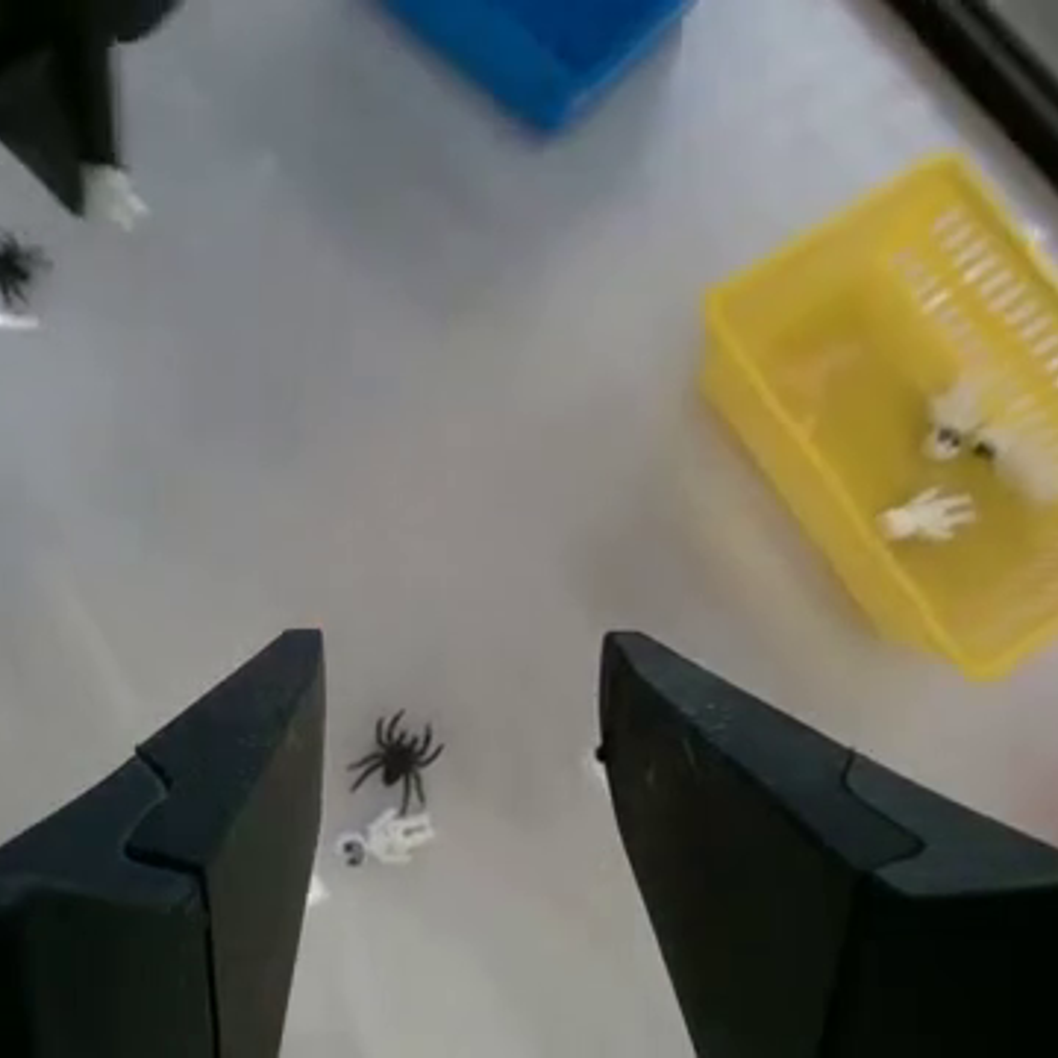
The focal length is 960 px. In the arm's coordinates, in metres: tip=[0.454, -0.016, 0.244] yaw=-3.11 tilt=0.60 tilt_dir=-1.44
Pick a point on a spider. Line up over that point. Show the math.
Spider: pixel (404, 753)
Spot straight below the gripper: (466, 733)
Gap right in the image ≈ -0.022 m
Gap up in the image ≈ -0.007 m
Image right, in the arm's axes = (cos(yaw), sin(yaw)) = (cos(-3.11), sin(-3.11)) = (-1.000, -0.032)
Image up, in the arm's axes = (-sin(yaw), cos(yaw)) = (0.032, -1.000)
Move = gap right * image right + gap up * image up = -0.022 * (-1.000, -0.032) + (-0.007) * (0.032, -1.000) = (0.022, 0.008) m
Target = tip + move = (0.454, -0.016) + (0.022, 0.008) = (0.476, -0.008) m
Length of the move = sqrt(0.022^2 + 0.008^2) = 0.023 m
Already lined up (within 0.02 m)? 0.023 >= 0.02, so no
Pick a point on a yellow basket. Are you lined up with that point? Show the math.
Yellow basket: pixel (912, 304)
Spot straight below the gripper: (466, 733)
Gap right in the image ≈ 0.175 m
Gap up in the image ≈ 0.164 m
Image right, in the arm's axes = (cos(yaw), sin(yaw)) = (cos(-3.11), sin(-3.11)) = (-1.000, -0.032)
Image up, in the arm's axes = (-sin(yaw), cos(yaw)) = (0.032, -1.000)
Move = gap right * image right + gap up * image up = 0.175 * (-1.000, -0.032) + 0.164 * (0.032, -1.000) = (-0.170, -0.170) m
Target = tip + move = (0.454, -0.016) + (-0.170, -0.170) = (0.284, -0.186) m
Length of the move = sqrt((-0.170)^2 + (-0.170)^2) = 0.240 m
Lined up (within 0.02 m)? 0.240 >= 0.02, so no
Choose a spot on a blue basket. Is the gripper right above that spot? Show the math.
Blue basket: pixel (548, 89)
Spot straight below the gripper: (466, 733)
Gap right in the image ≈ 0.034 m
Gap up in the image ≈ 0.238 m
Image right, in the arm's axes = (cos(yaw), sin(yaw)) = (cos(-3.11), sin(-3.11)) = (-1.000, -0.032)
Image up, in the arm's axes = (-sin(yaw), cos(yaw)) = (0.032, -1.000)
Move = gap right * image right + gap up * image up = 0.034 * (-1.000, -0.032) + 0.238 * (0.032, -1.000) = (-0.026, -0.239) m
Target = tip + move = (0.454, -0.016) + (-0.026, -0.239) = (0.428, -0.255) m
Length of the move = sqrt((-0.026)^2 + (-0.239)^2) = 0.240 m
Lined up (within 0.02 m)? 0.240 >= 0.02, so no
